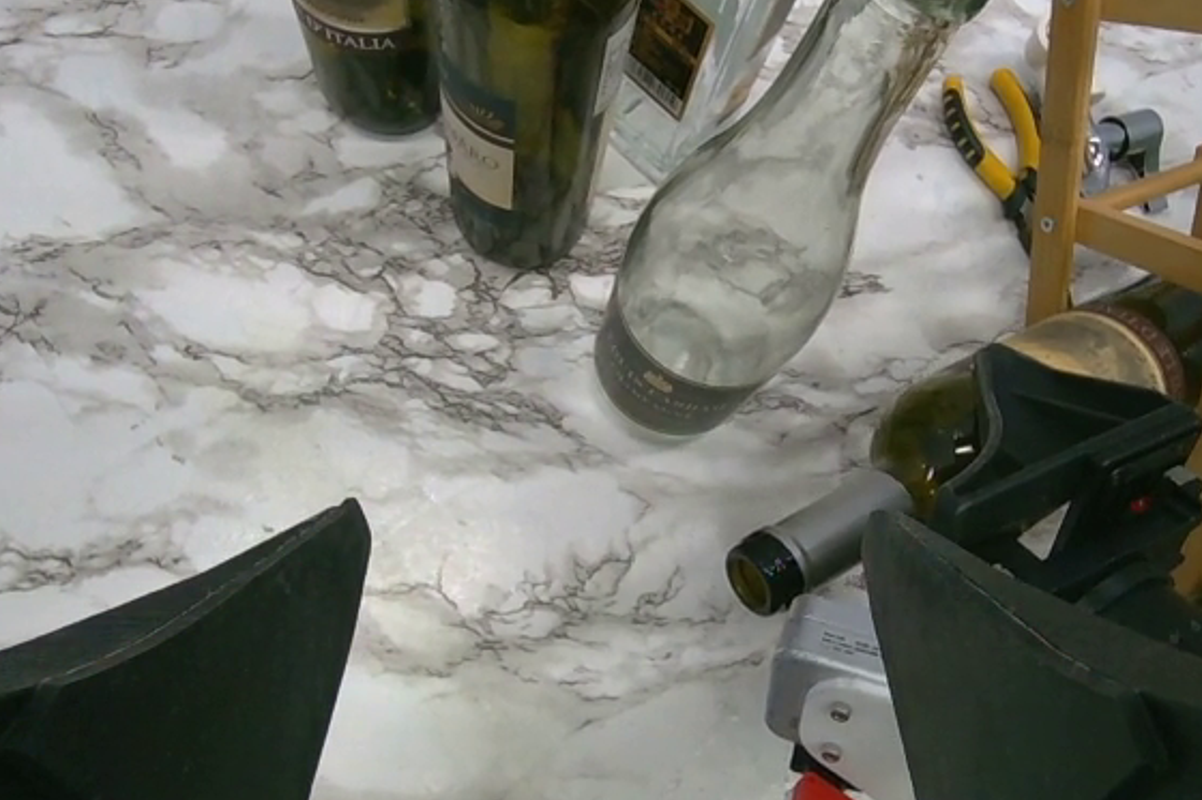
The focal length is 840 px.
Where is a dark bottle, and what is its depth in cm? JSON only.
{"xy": [357, 3], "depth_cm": 35.9}
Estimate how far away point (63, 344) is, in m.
0.40
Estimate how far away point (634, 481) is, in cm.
43.5
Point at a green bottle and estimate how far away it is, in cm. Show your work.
Pixel: (529, 69)
Edges: (441, 82), (621, 82)
Apparent span = 621 − 441 = 180 px
Physical span ≈ 6.9 cm
Depth = focal length × physical span / apparent span = 840 × 6.9 / 180 = 32.2 cm
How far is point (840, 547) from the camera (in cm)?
29.9
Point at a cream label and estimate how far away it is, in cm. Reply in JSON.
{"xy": [488, 131], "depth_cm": 33.3}
